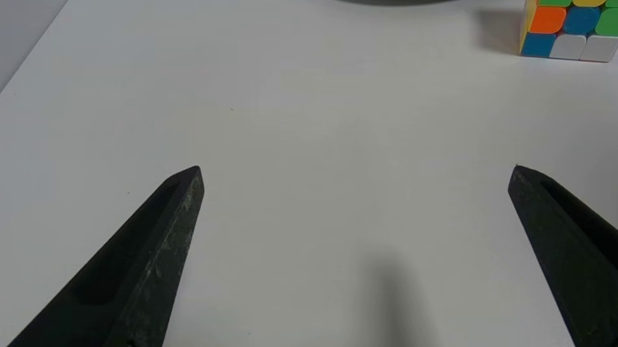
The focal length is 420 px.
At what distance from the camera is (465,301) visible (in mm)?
179

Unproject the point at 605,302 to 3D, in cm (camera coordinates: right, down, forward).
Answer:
(5.7, 2.5, 7.8)

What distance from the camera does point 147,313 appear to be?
0.081 meters

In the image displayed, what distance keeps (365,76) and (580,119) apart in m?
0.133

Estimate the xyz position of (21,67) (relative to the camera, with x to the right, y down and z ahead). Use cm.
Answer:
(-24.5, -9.1, 36.2)

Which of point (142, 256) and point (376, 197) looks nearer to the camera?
point (142, 256)

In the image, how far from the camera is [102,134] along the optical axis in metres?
0.287

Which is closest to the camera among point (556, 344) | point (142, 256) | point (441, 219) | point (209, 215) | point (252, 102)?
point (142, 256)

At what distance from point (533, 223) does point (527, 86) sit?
186 millimetres

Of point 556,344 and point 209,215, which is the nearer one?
point 556,344

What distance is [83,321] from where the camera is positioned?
0.069 meters

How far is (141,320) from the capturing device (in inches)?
3.07

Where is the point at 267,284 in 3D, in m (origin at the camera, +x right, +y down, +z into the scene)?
(-0.019, 0.052, 0.198)

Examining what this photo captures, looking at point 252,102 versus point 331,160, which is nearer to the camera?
point 331,160

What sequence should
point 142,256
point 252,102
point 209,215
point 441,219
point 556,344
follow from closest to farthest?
1. point 142,256
2. point 556,344
3. point 441,219
4. point 209,215
5. point 252,102

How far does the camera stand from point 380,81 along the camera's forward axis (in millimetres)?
284

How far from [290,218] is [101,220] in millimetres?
108

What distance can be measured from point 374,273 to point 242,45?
0.727 ft

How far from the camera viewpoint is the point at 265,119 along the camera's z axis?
0.275 m

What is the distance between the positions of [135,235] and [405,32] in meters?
0.280

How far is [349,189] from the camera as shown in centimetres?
22.8

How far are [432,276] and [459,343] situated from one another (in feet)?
0.102

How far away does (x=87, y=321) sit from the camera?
69 millimetres
